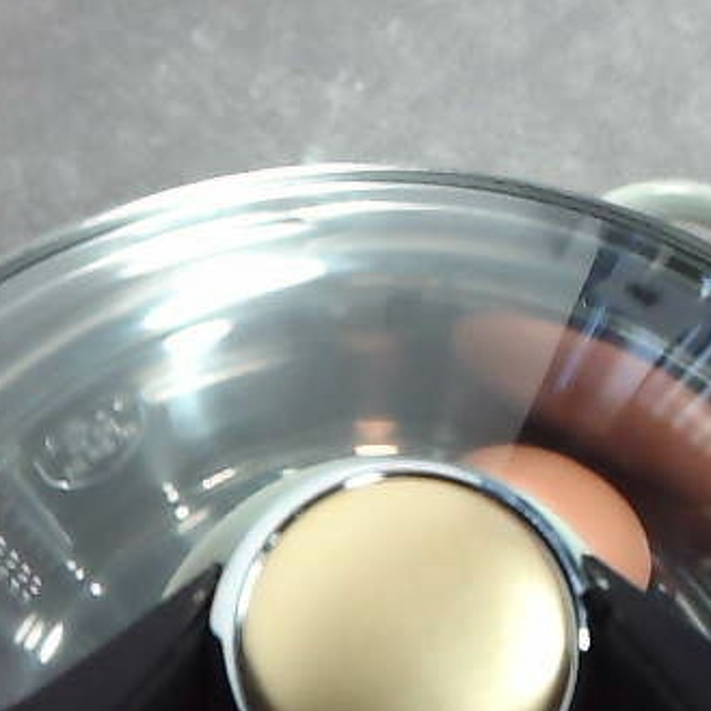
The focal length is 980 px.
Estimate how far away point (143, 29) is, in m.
0.44
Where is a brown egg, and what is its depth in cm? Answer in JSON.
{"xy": [543, 474], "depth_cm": 24.0}
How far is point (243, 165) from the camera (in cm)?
40.1
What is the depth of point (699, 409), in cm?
21.9
